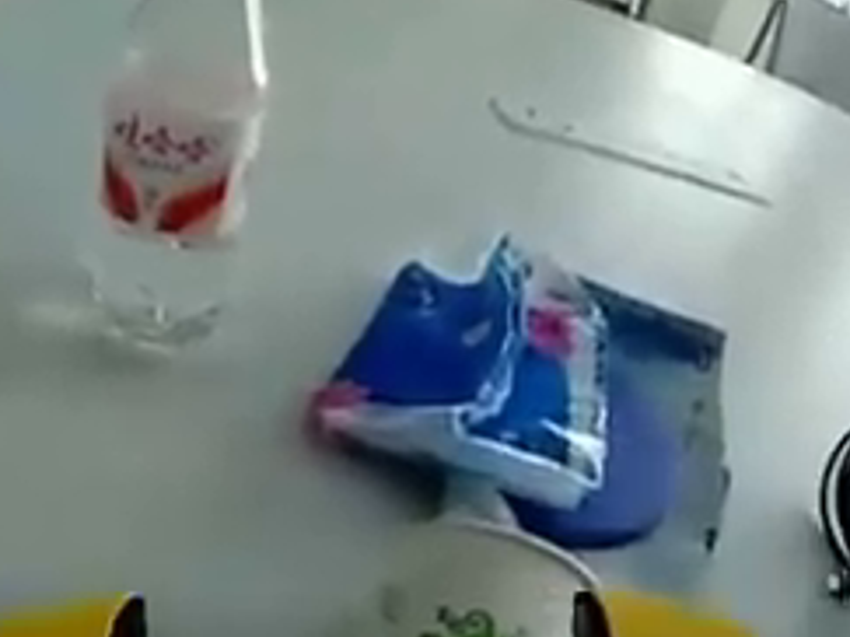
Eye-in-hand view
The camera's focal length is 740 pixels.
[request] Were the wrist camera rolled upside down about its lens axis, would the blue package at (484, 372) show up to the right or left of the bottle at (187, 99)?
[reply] left
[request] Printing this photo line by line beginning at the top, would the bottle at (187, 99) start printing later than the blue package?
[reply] no
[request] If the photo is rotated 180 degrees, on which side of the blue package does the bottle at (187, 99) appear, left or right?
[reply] right
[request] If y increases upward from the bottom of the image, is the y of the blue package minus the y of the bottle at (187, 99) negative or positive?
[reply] negative
